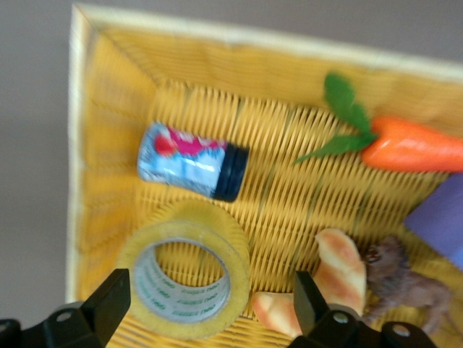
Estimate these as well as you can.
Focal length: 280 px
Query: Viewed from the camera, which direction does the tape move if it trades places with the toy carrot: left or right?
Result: right
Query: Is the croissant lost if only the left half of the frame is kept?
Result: yes
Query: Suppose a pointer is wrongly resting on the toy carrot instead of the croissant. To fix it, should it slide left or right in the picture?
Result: left
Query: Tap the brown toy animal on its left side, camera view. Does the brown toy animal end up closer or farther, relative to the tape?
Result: farther
